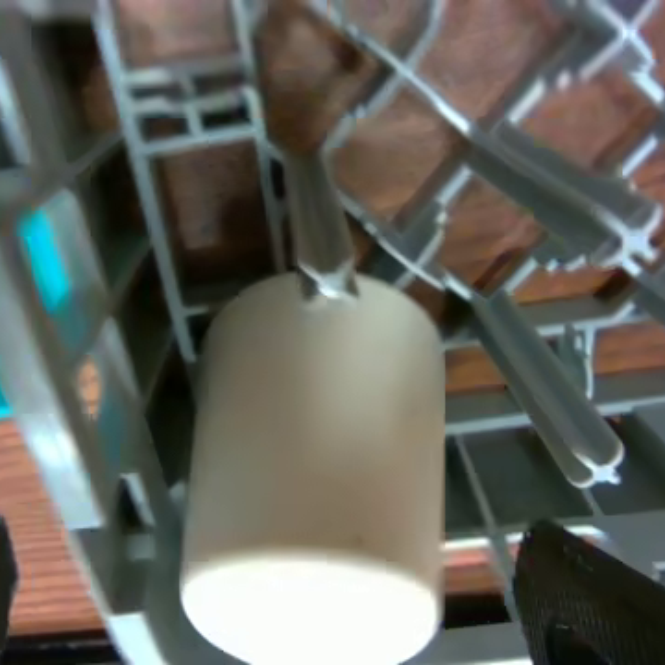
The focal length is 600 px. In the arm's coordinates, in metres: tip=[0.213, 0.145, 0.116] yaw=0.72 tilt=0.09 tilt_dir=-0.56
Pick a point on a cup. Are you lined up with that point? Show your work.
Cup: pixel (313, 444)
Where the gripper would land: (258, 382)
Error right in the picture ≈ 0.011 m
Error up in the picture ≈ -0.006 m
Picture right, in the arm's axes = (cos(yaw), sin(yaw)) = (cos(0.72), sin(0.72)) = (0.752, 0.659)
Picture up, in the arm's axes = (-sin(yaw), cos(yaw)) = (-0.659, 0.752)
Move = error right × picture right + error up × picture up = 0.011 × (0.752, 0.659) + (-0.006) × (-0.659, 0.752) = (0.012, 0.003) m
Target = tip + move = (0.213, 0.145) + (0.012, 0.003) = (0.225, 0.148) m
Distance to move = √(0.012² + 0.003²) = 0.012 m
Lined up (within 0.02 m)? 0.012 < 0.02, so yes
